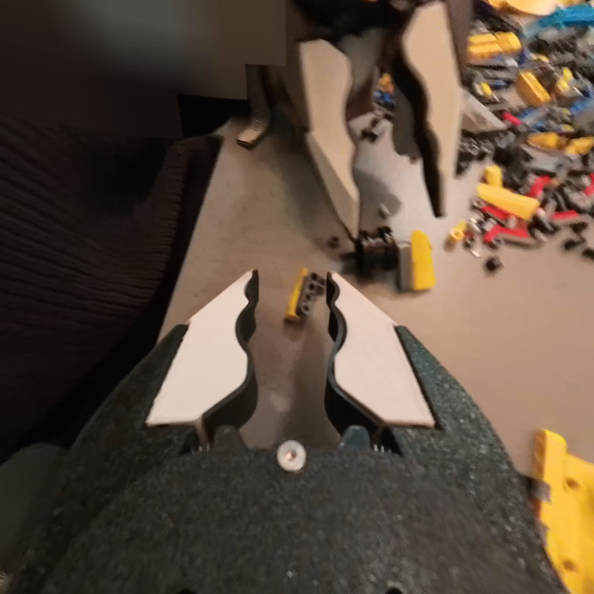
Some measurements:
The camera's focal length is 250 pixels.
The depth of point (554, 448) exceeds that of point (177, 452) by 6.8 centimeters.
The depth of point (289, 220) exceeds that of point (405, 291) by 3.3 centimeters.
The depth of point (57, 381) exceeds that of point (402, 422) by 6.6 centimeters.
